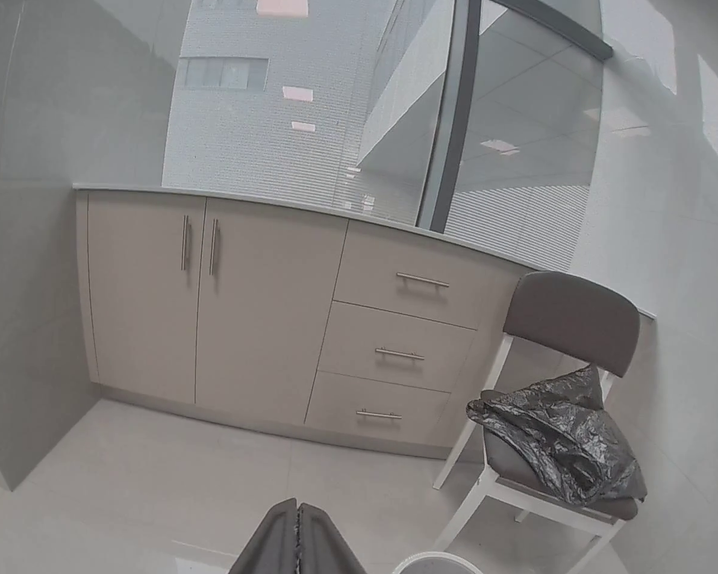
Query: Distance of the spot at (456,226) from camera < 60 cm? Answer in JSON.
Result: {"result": false}
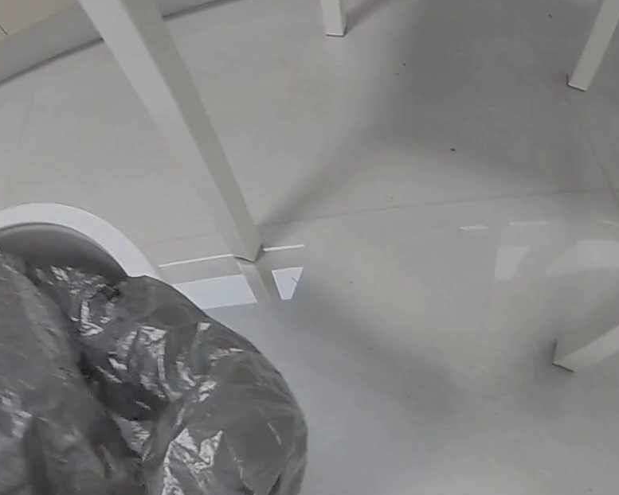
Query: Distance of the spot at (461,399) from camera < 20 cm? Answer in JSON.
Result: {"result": false}
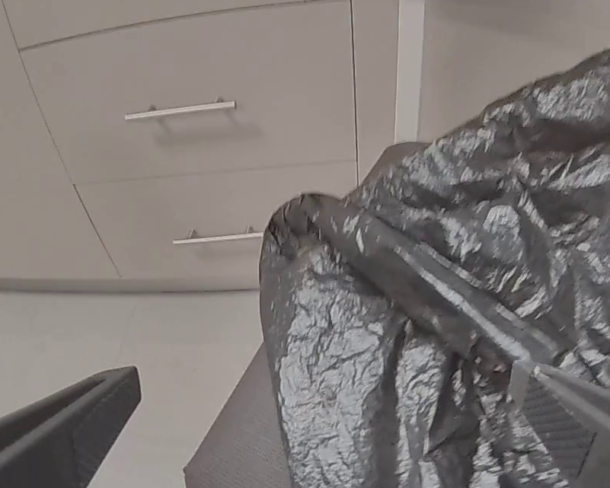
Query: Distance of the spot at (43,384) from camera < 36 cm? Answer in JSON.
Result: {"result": false}
